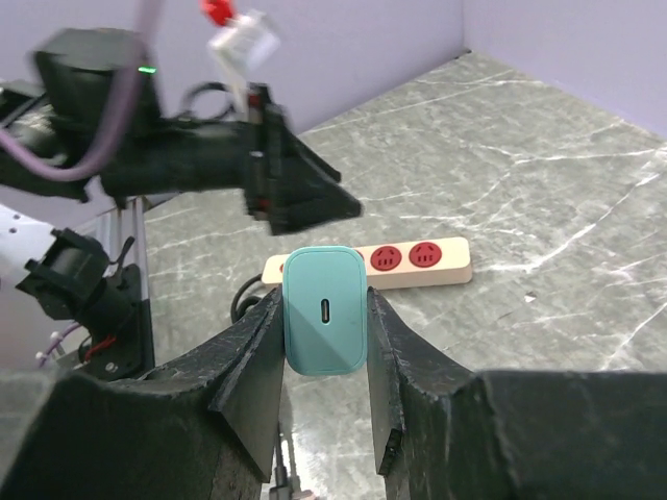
| the teal rounded plug adapter seen at <324, 323> or the strip seen at <418, 260> farther away | strip |
| depth to point <569, 332> (centimetres) | 39.0 |
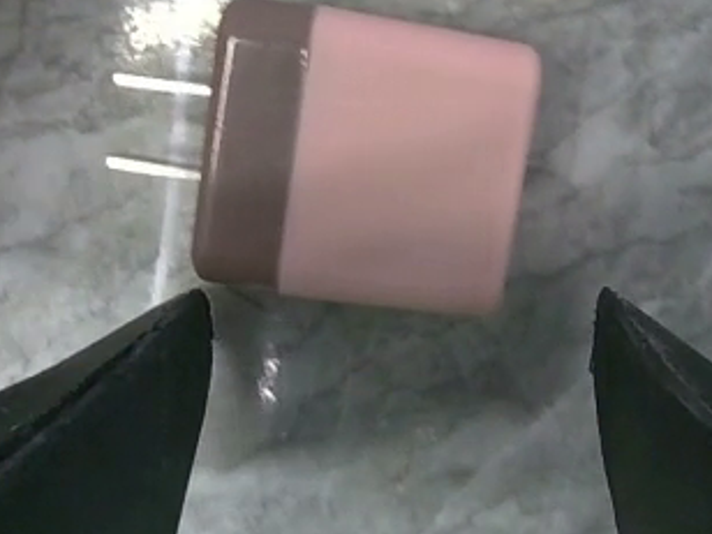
| point <19, 49> or the plug seen at <368, 172> farther away | point <19, 49> |
| depth to point <491, 456> (centimetres) | 16.1 |
